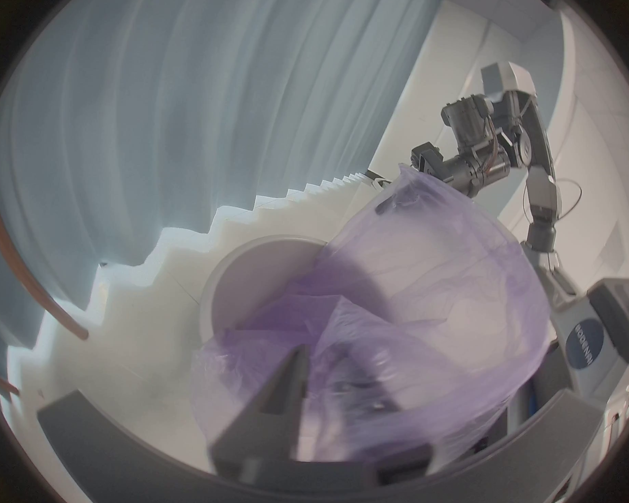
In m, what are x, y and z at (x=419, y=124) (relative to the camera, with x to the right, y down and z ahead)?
(1.163, -1.422, 1.529)

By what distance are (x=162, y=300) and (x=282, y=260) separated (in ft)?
1.053

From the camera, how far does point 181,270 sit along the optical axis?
0.396m

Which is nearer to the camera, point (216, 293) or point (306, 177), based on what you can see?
point (216, 293)

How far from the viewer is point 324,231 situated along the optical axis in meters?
0.799

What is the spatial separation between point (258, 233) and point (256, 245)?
432 mm

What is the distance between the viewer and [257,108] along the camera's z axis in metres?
0.429

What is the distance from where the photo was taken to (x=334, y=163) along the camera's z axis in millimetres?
1082

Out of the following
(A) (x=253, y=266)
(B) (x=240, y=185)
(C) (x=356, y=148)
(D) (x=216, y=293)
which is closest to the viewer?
(D) (x=216, y=293)

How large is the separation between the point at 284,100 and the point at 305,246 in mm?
555

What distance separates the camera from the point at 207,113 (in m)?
0.282

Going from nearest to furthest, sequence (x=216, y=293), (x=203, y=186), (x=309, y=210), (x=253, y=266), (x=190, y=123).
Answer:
(x=216, y=293)
(x=253, y=266)
(x=190, y=123)
(x=203, y=186)
(x=309, y=210)

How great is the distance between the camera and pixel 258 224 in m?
0.661

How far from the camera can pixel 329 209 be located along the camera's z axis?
0.965m

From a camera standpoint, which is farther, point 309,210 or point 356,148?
point 356,148

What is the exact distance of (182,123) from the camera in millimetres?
284

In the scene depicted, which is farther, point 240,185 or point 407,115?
point 407,115

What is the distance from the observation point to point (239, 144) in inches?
19.16

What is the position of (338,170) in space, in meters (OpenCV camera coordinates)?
(0.171, -0.595, 1.228)

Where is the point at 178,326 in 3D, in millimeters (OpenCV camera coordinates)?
(-286, 158, 299)

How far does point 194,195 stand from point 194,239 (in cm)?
15.1

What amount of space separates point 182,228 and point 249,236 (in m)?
0.219

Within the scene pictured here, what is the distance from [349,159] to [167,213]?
1290 millimetres
